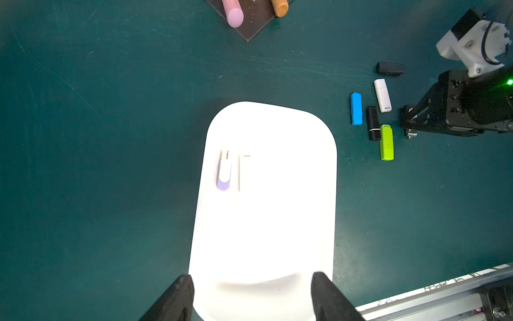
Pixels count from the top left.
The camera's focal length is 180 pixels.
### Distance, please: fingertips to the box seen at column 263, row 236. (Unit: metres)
roughly 0.18 m

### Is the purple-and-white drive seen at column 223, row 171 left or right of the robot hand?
I'd say left.

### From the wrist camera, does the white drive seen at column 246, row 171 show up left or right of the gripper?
Confirmed: left.

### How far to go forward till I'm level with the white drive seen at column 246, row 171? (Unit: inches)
Looks like 7 in.

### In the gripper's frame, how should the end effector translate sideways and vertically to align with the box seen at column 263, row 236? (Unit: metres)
You'd move 0.01 m right and 0.12 m down.

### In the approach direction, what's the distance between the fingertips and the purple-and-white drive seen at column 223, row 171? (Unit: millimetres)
166 mm more.

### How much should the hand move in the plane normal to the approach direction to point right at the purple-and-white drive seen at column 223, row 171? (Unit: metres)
It's 0.04 m left and 0.03 m down.

